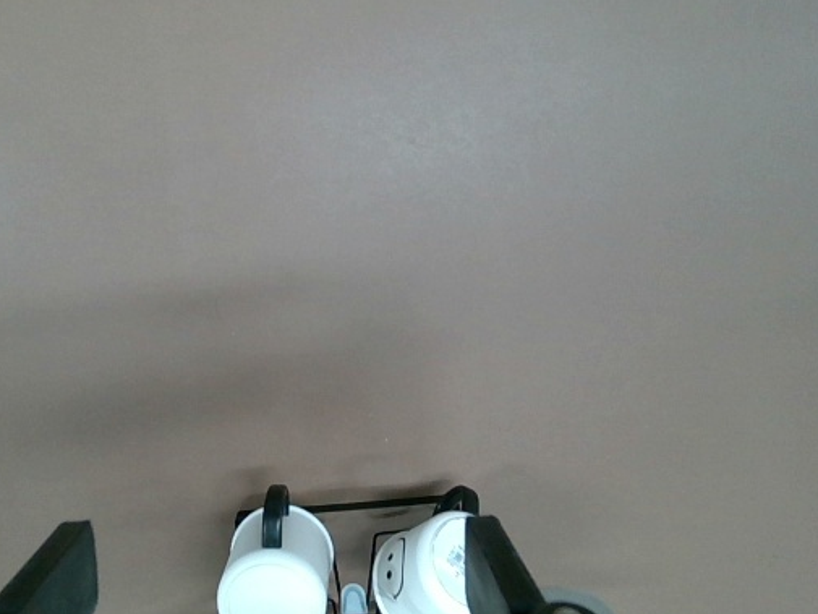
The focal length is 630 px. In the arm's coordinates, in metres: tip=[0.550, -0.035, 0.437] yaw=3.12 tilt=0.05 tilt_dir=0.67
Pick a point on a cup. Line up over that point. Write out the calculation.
Cup: at (274, 582)
Spot straight below the gripper: (324, 295)
Error right in the image ≈ -0.038 m
Error up in the image ≈ -0.202 m
Image right, in the arm's axes = (cos(yaw), sin(yaw)) = (cos(3.12), sin(3.12)) = (-1.000, 0.022)
Image up, in the arm's axes = (-sin(yaw), cos(yaw)) = (-0.022, -1.000)
Move = error right * image right + error up * image up = -0.038 * (-1.000, 0.022) + (-0.202) * (-0.022, -1.000) = (0.042, 0.201) m
Goal = tip + move = (0.550, -0.035) + (0.042, 0.201) = (0.592, 0.166) m
Distance to move = sqrt(0.042^2 + 0.201^2) = 0.205 m
Lined up before moving (within 0.02 m)? 0.205 >= 0.02, so no
